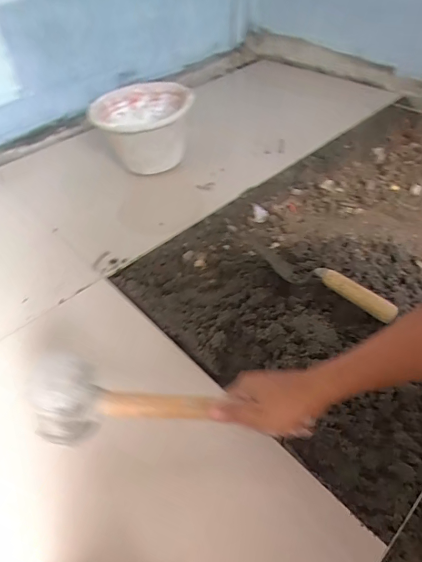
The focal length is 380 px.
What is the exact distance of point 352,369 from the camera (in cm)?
38.0

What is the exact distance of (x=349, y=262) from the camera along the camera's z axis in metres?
0.755

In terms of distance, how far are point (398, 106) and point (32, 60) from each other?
3.525 feet

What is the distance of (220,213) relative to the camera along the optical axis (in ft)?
2.793

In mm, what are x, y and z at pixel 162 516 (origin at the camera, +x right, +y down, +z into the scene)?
(-101, 497, 792)

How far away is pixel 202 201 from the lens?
99.1 cm

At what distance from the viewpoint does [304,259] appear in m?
0.757

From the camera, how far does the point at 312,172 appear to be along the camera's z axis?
3.266 feet

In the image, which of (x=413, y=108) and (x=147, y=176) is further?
(x=413, y=108)

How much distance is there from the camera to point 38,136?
1.169 meters

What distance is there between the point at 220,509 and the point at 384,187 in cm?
85.1

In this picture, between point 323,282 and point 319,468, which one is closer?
point 319,468

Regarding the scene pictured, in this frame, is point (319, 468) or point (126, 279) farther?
point (126, 279)

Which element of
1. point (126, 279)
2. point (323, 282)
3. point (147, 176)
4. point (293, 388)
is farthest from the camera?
point (147, 176)

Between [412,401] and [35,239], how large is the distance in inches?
29.49

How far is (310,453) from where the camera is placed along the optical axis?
51.7cm

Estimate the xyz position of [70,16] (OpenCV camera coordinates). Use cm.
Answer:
(-38.8, -73.4, 104.1)

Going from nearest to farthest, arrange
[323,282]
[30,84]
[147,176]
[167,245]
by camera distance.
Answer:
[323,282] → [167,245] → [147,176] → [30,84]

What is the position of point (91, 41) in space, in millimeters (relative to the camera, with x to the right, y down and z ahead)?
(-351, -703, 1105)

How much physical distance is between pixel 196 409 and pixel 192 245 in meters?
0.463

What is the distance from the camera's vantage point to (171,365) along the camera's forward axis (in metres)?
0.600

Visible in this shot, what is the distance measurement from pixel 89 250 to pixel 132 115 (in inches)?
16.05

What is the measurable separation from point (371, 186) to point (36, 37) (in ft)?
3.255
